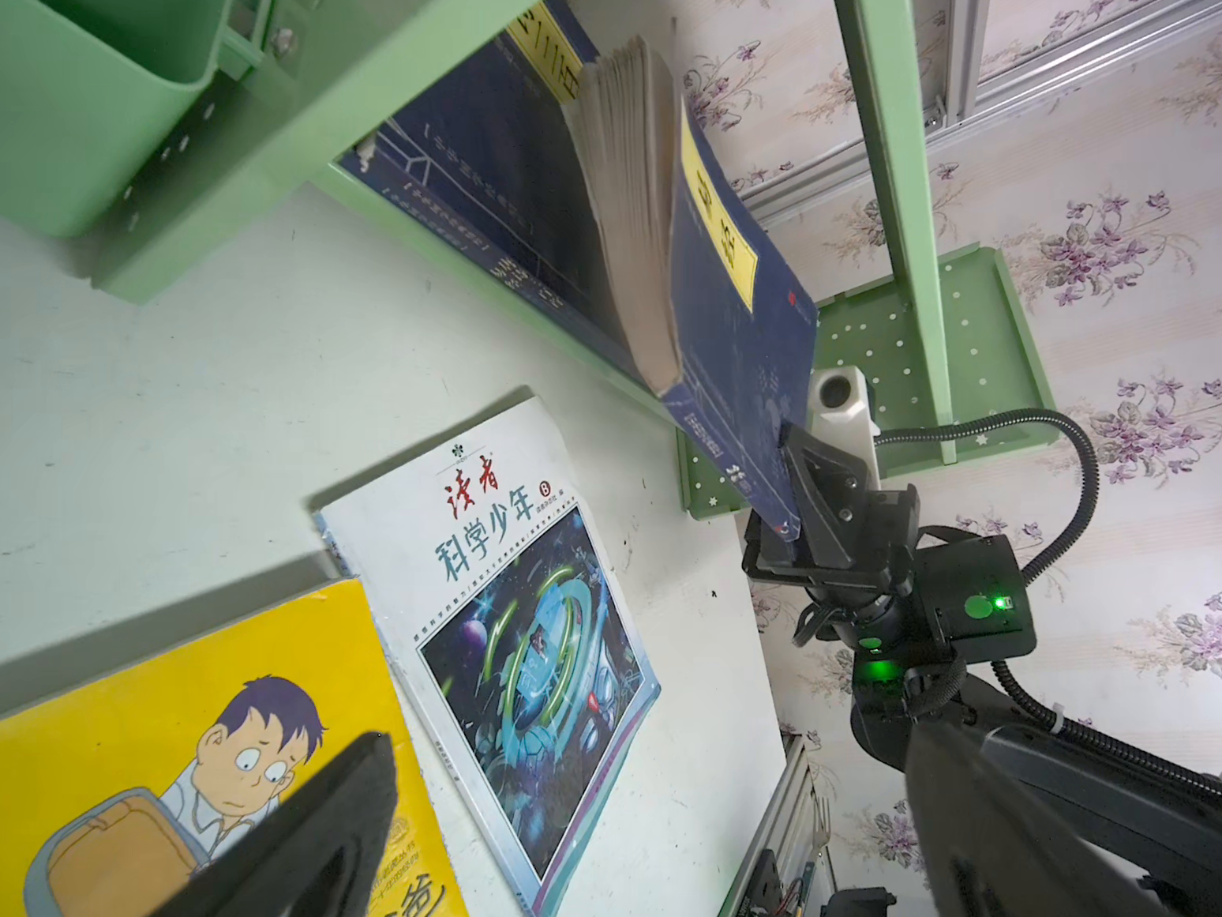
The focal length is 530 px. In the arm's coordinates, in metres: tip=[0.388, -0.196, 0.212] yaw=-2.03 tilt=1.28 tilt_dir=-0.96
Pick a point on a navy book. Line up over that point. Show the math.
Navy book: at (470, 157)
Going straight down, the gripper lands at: (176, 776)
Error right in the picture ≈ -0.030 m (measured in the arm's xy plane; from this camera angle, the point appears right of the landing spot)
Error up in the picture ≈ 0.169 m
Picture right, in the arm's axes = (cos(yaw), sin(yaw)) = (cos(-2.03), sin(-2.03)) = (-0.443, -0.896)
Picture up, in the arm's axes = (-sin(yaw), cos(yaw)) = (0.896, -0.443)
Move = error right * picture right + error up * picture up = -0.030 * (-0.443, -0.896) + 0.169 * (0.896, -0.443) = (0.165, -0.048) m
Goal = tip + move = (0.388, -0.196) + (0.165, -0.048) = (0.553, -0.244) m
Length of the move = sqrt(0.165^2 + (-0.048)^2) = 0.172 m
Lined up before the move (within 0.02 m)? 0.172 >= 0.02, so no
